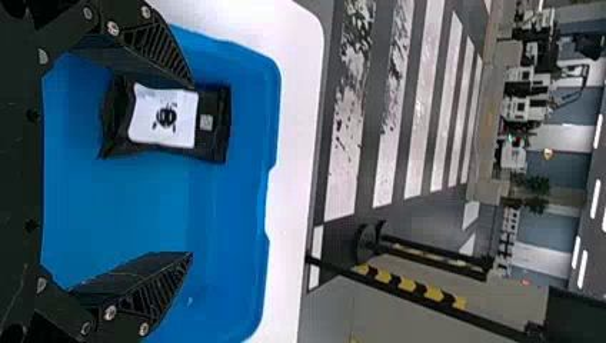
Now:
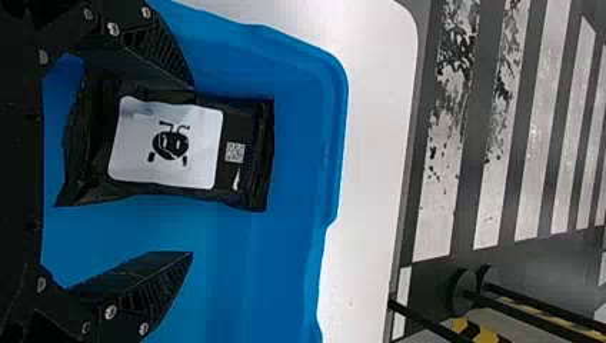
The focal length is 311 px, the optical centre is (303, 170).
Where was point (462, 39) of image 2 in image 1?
[362, 24]
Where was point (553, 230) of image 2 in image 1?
[432, 188]
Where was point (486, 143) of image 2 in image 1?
[382, 117]
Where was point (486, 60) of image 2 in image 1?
[381, 45]
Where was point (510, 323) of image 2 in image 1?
[401, 264]
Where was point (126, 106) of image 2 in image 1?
[139, 91]
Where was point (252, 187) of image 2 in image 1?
[216, 146]
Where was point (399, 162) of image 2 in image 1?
[312, 130]
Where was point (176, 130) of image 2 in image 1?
[170, 107]
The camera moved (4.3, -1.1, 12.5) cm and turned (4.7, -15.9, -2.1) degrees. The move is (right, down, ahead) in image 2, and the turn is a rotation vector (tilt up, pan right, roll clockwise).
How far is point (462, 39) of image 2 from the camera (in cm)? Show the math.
Same point in image 1: (362, 24)
Lens distortion: small
Without the rotation = (362, 24) rotated by (-4.7, 15.9, 2.1) degrees = (460, 46)
Disparity in y = 46 - 39 = 7 px, too small to triangulate
Depth by eye ≈ 183.3 cm
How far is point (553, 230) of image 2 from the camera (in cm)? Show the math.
Same point in image 1: (432, 188)
Lens distortion: small
Without the rotation = (432, 188) rotated by (-4.7, 15.9, 2.1) degrees = (550, 227)
Disparity in x = 550 - 553 = -3 px, too small to triangulate
Depth by eye ≈ 325.1 cm
